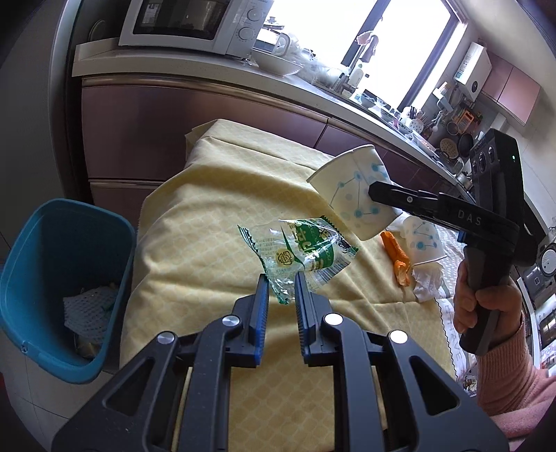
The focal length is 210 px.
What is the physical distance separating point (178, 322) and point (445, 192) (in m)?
1.779

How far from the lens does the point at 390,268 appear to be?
10.05 inches

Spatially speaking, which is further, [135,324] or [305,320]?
[135,324]

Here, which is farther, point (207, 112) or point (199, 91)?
point (207, 112)

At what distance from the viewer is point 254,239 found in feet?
0.450

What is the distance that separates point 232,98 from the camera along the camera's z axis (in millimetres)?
459

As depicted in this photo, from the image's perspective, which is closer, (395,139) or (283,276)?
(283,276)

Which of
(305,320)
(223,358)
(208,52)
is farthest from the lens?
(208,52)

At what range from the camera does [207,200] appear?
0.666 ft

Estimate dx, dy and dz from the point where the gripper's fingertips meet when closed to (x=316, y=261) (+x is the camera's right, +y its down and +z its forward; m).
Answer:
(0.023, -0.011, 0.003)

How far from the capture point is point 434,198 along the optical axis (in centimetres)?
12.8

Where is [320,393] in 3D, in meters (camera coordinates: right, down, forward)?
(0.030, 0.125, 0.121)

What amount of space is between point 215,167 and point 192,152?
0.059 m

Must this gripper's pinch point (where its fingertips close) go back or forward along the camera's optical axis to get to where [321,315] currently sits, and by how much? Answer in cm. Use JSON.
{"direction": "back", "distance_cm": 4.6}

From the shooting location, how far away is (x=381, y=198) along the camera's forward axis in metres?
0.173

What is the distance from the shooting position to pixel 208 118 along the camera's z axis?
47.8 centimetres

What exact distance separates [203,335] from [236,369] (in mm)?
71

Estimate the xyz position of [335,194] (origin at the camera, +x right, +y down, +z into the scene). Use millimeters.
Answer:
(50, -28, 189)

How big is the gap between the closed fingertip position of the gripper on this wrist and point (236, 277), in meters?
0.047

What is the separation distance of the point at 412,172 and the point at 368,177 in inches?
39.02

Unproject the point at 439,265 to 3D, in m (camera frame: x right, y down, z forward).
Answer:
(0.246, 0.062, 0.259)

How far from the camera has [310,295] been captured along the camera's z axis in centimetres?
9.9

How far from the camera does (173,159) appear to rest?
0.536 m

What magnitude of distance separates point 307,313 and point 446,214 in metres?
0.122

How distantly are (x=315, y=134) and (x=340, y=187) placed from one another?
1.647ft

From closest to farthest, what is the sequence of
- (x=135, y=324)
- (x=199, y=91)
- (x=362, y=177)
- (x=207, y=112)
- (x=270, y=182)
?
(x=135, y=324)
(x=362, y=177)
(x=270, y=182)
(x=199, y=91)
(x=207, y=112)

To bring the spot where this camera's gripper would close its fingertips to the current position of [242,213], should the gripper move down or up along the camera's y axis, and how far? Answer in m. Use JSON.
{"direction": "up", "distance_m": 0.046}
